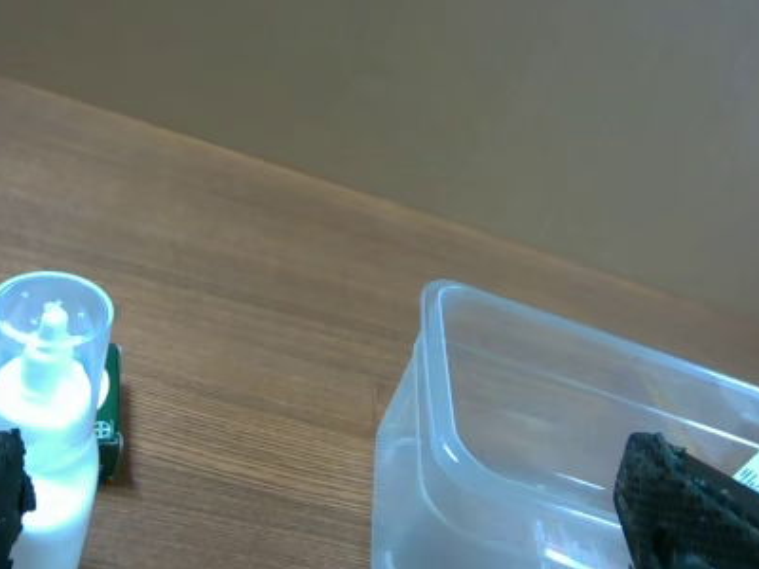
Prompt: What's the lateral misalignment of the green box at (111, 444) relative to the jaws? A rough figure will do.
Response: Left 9 centimetres.

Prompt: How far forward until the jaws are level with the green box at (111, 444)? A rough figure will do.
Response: 13 centimetres.

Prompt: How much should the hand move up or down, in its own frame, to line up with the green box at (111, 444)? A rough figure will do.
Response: Down 12 centimetres.

